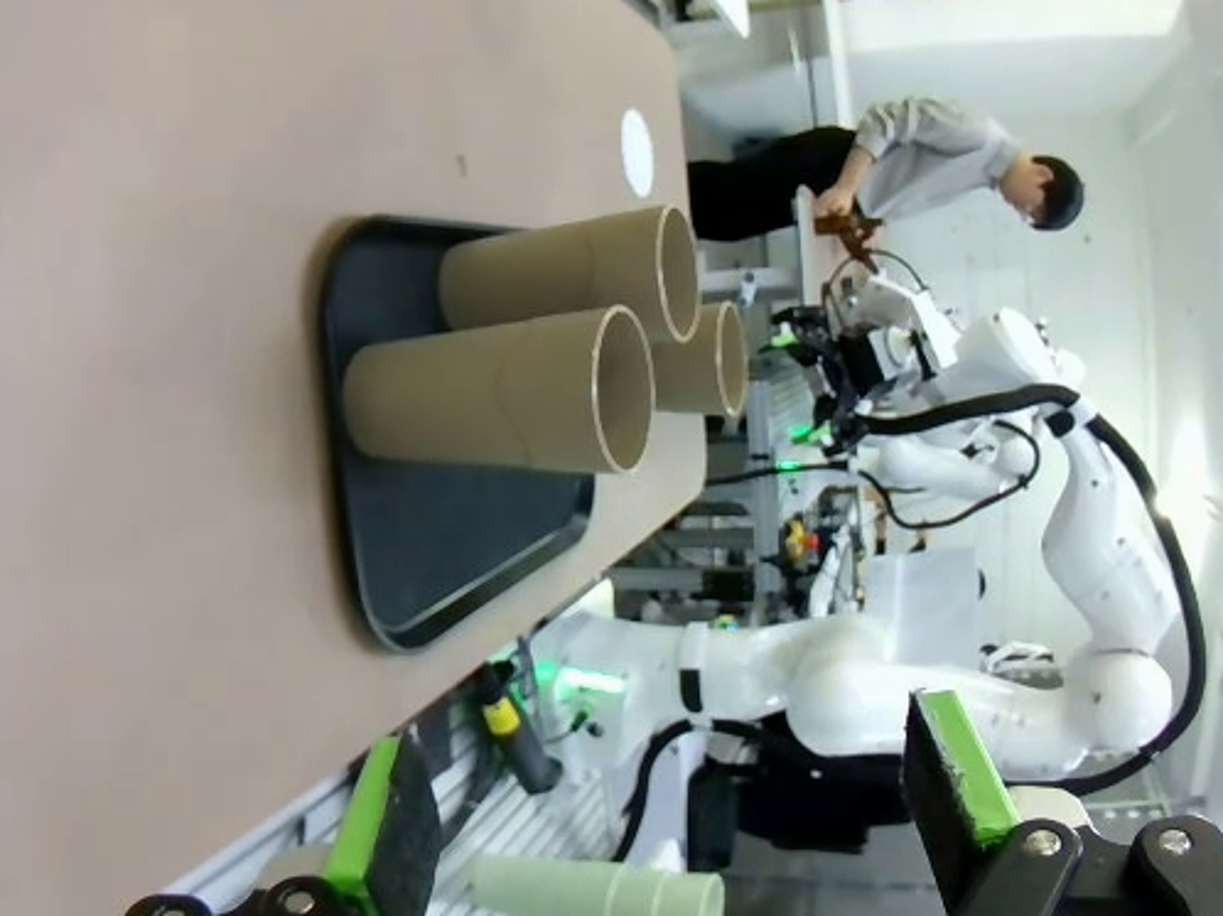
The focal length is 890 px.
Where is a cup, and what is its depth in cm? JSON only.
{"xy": [553, 391], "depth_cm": 42.0}
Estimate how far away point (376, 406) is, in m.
0.47
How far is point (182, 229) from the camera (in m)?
0.37
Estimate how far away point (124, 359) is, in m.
0.34
